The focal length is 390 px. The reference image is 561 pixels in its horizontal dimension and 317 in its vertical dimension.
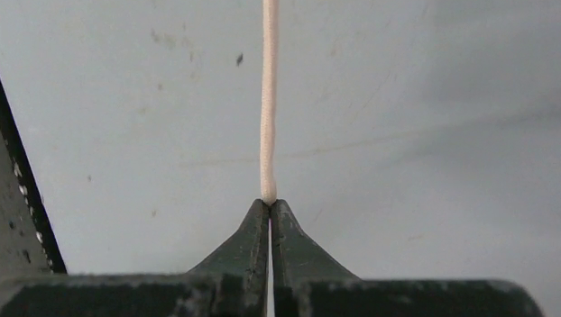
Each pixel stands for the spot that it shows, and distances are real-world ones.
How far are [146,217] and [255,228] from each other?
0.159m

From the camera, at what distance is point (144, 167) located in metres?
0.236

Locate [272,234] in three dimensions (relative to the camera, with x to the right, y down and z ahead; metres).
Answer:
(-0.002, 0.021, 0.107)

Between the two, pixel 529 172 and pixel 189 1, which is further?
pixel 529 172

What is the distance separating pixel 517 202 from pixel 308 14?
167mm

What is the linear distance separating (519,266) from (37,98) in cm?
31.6

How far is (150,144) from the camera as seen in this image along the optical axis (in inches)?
9.11

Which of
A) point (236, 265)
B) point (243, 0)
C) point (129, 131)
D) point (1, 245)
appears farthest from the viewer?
point (1, 245)

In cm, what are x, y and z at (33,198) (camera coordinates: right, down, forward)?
(-15.9, 2.6, 24.4)

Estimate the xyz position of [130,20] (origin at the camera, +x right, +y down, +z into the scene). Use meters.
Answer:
(-0.083, -0.076, 0.211)

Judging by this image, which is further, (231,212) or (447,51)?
(231,212)

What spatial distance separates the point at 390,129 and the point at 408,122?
11 millimetres

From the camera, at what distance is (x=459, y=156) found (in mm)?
229

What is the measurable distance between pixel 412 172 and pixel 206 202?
0.126 m

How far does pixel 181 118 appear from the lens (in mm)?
226

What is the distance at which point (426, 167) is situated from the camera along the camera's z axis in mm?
232

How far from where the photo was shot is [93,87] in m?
0.222

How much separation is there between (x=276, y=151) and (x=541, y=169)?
157 millimetres

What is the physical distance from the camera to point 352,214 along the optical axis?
0.242 m

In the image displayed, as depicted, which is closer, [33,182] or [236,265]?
[236,265]

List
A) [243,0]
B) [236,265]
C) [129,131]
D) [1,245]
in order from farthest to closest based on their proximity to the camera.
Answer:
[1,245], [129,131], [243,0], [236,265]

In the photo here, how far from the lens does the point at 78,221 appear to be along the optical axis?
24.8 centimetres

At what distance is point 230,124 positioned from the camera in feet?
0.744
